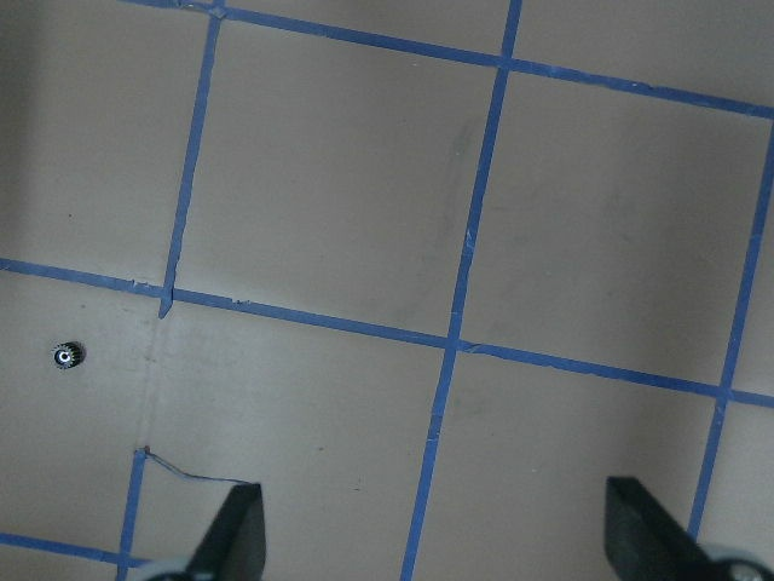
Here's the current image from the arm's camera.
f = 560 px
Question: What distance lies between the small black toothed bearing gear and the tips of the gripper? Answer in centimetres.
Answer: About 42.7 cm

